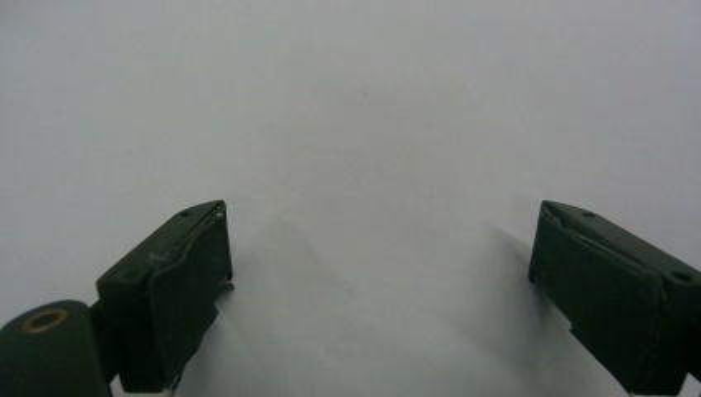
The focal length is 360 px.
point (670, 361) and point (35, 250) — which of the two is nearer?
point (670, 361)

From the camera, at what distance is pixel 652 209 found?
112mm

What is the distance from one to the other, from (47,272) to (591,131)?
179 millimetres

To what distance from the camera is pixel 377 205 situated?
11.1cm

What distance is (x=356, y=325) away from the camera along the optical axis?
0.095 m

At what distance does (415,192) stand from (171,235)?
7.2cm

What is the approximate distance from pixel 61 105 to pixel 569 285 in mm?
168

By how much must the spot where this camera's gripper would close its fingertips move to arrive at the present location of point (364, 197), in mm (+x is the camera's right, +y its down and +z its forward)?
(-4, -7, 0)

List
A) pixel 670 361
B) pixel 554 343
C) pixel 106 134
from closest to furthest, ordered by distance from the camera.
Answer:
pixel 670 361, pixel 554 343, pixel 106 134

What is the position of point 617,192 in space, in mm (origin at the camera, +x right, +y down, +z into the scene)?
(87, -2, 115)

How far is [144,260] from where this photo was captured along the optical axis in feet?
0.199

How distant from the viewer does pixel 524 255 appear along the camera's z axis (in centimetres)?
10.5

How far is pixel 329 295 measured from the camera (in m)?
0.098

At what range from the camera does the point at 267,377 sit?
0.089 meters

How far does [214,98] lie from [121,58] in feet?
0.149

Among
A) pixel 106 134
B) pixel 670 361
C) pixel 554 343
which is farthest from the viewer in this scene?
pixel 106 134

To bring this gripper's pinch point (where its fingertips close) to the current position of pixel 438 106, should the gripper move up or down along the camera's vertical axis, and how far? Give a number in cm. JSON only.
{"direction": "up", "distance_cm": 4.0}

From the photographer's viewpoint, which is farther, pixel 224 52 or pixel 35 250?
pixel 224 52

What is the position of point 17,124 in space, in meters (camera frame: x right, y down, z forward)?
(-0.117, -0.026, 0.126)

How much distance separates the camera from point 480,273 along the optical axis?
0.102m

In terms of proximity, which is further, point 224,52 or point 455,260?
point 224,52

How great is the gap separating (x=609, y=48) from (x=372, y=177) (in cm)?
11.8

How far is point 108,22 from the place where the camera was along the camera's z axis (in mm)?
151

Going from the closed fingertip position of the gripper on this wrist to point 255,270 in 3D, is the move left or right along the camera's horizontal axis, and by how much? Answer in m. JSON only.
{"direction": "left", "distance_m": 0.035}

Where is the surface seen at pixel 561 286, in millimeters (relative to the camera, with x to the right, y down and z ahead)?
(44, 18, 74)

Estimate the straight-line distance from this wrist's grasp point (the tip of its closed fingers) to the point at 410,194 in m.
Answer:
0.013

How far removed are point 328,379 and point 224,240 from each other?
0.043m
